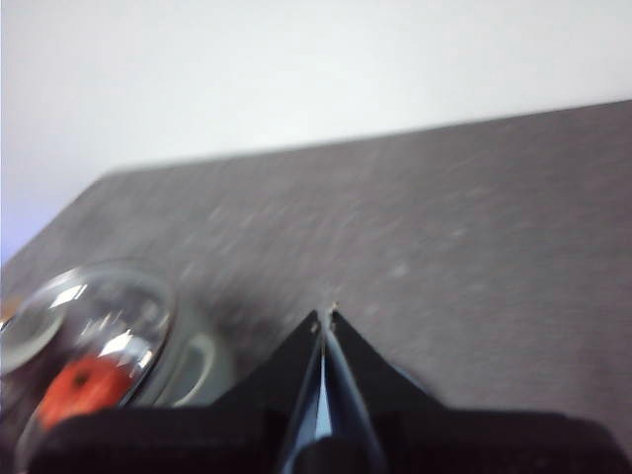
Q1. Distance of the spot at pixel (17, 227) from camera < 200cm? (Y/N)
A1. Y

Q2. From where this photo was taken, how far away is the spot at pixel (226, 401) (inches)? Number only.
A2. 3.2

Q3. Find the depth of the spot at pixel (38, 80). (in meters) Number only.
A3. 0.935

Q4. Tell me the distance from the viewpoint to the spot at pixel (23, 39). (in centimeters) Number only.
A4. 87.1

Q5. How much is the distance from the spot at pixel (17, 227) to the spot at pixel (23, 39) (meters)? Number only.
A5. 0.703

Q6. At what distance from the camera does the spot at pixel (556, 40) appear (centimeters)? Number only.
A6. 61.6

